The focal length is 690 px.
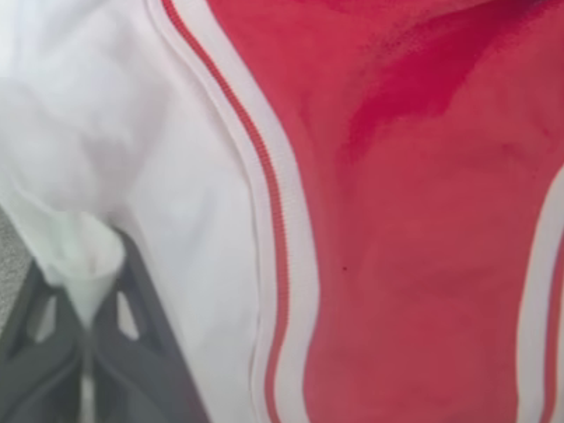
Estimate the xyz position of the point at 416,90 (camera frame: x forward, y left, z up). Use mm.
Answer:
(210, -37, 35)

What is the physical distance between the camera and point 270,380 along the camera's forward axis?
0.18 metres

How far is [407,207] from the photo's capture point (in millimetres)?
203

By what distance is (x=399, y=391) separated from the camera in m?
0.20

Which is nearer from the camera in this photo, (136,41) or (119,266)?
(119,266)

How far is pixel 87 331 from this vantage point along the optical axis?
0.08 meters

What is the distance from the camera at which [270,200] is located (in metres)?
0.19

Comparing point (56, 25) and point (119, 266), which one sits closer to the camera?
point (119, 266)

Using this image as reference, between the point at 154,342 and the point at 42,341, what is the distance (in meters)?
0.01

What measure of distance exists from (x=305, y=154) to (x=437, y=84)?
48 millimetres

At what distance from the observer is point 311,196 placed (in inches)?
7.44

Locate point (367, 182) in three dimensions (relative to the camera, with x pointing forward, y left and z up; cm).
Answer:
(20.1, -2.3, 0.8)

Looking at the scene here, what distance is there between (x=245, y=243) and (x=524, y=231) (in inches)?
3.36

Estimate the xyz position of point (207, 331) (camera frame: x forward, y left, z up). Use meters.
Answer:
(0.177, 0.019, -0.031)

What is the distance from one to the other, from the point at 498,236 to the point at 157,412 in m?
0.16

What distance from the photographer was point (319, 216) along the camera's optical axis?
0.19 metres

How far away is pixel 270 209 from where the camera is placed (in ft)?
0.61

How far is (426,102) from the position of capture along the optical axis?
210mm

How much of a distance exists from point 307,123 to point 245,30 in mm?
31

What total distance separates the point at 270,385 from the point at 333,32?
0.317 feet
